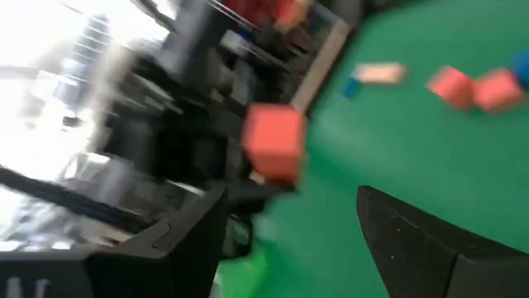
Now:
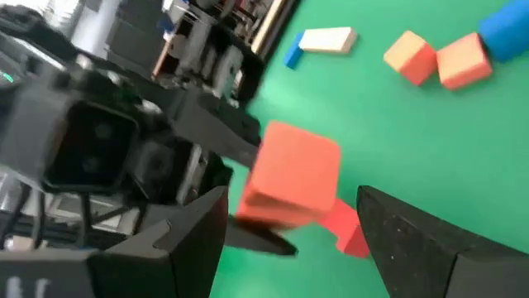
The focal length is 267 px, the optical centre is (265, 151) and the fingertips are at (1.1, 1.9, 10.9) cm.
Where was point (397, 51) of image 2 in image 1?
[440, 82]
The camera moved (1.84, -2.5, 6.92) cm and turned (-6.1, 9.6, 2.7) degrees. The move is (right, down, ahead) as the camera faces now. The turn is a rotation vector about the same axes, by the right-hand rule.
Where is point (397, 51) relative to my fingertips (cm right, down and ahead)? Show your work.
Match in image 1: (440, 82)
Lens distortion: small
Corrected for the turn = (440, 82) rotated by (6.1, -9.6, -2.7) degrees = (383, 51)
Shift in x = 383 − 397 = -14 px
Pixels from centre = 383 − 265 = 118 px
Depth = (focal length × move right − pixels from centre × move ahead) / shift = (267 × 1.84 − 118 × 6.92) / (-14) = (491.28 − 816.56) / (-14) = -325.28 / (-14) = 23.2 cm
Right of the camera ≈ 11.6 cm
Down from the camera ≈ -8.8 cm
From the fingertips = (right, down, depth) − fingertips = (11.6, -8.8, 23.2) − (1.1, 1.9, 10.9) = (10.5, -10.7, 12.3) cm
Would the fingertips close on that exact spot? no
